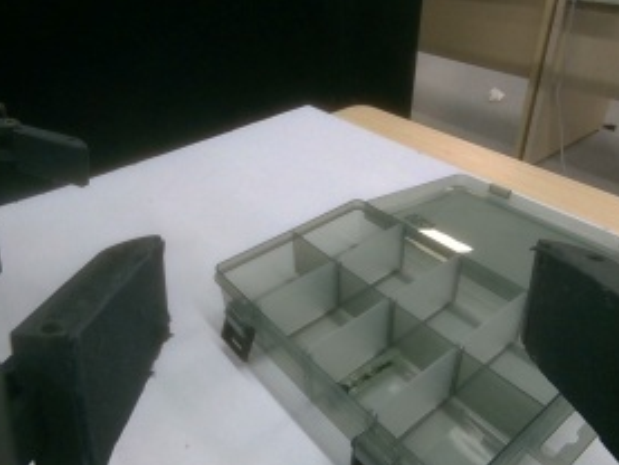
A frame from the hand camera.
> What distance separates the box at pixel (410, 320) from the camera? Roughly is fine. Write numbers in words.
Twenty-eight centimetres.
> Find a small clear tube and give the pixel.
No small clear tube in view.
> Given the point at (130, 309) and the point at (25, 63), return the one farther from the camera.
The point at (25, 63).
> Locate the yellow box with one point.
Can't see any yellow box.
